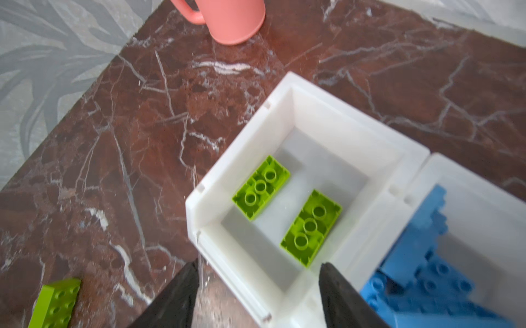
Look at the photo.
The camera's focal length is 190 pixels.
In which direction, leftward or rightward from the camera, would a sideways sweep of the lime green brick at (57,296) bring it into contact with the lime green lego at (313,223)? -> Rightward
If the robot turned its wrist camera as little as possible so that the lime green brick at (57,296) ended up dead centre, would it turn right or left? -> Left
